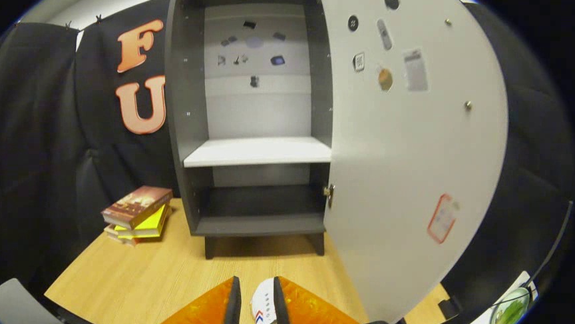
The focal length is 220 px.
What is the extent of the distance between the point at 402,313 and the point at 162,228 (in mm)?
686

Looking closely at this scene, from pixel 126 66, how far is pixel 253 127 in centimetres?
76.4

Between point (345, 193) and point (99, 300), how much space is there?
669mm

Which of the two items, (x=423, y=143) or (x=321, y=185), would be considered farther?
(x=321, y=185)

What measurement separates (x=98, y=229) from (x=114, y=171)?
1.231 feet

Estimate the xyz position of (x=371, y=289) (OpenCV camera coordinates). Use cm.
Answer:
(13.8, 21.3, 26.0)

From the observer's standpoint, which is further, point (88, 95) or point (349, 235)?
point (88, 95)

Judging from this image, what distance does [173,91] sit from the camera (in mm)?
392

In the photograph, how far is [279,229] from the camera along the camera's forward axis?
49.0 centimetres

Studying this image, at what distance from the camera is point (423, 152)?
19.4cm

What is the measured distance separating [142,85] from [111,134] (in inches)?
12.70

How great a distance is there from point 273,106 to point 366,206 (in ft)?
1.672

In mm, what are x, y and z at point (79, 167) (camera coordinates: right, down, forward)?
(-1037, -16, 727)

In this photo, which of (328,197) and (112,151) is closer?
(328,197)

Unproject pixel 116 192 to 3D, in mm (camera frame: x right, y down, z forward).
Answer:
(-901, 154, 885)

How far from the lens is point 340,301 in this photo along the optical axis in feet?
1.241

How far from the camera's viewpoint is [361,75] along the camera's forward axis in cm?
30.0

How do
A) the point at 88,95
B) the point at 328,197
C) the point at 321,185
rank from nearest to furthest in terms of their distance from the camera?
the point at 328,197 < the point at 321,185 < the point at 88,95

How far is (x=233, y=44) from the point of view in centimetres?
62.6

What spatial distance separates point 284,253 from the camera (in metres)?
0.541

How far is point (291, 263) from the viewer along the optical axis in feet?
1.655

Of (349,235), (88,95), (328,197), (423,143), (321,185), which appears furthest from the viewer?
(88,95)

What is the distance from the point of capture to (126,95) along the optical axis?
30.75 inches
